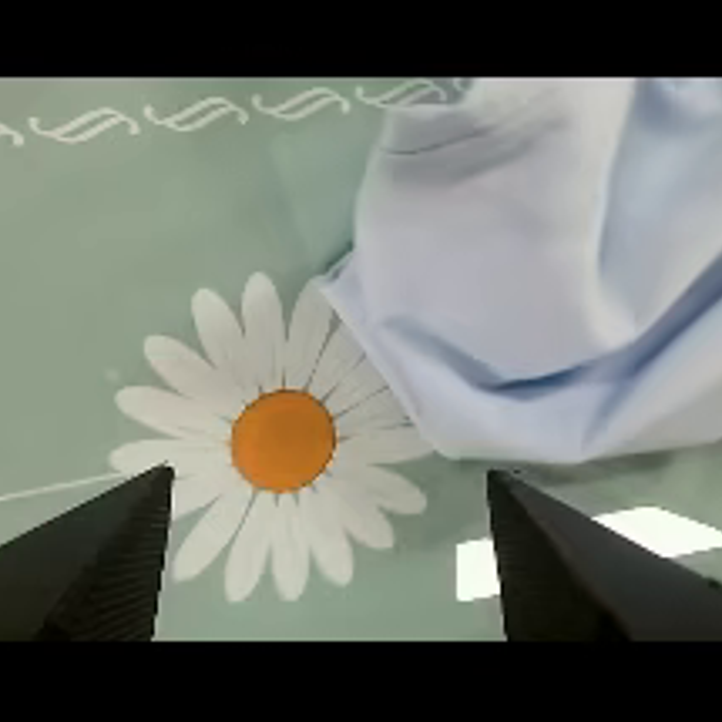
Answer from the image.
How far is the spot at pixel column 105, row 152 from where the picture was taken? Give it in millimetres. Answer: 249 millimetres.
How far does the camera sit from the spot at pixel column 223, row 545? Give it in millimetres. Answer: 282 millimetres.
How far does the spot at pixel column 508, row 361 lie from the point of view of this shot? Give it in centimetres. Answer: 29.7 centimetres.
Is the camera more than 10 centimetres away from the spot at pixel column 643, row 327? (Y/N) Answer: Y.
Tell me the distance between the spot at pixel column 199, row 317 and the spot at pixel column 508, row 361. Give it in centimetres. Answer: 11.3 centimetres.
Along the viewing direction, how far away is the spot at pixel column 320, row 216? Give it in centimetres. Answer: 27.2 centimetres.
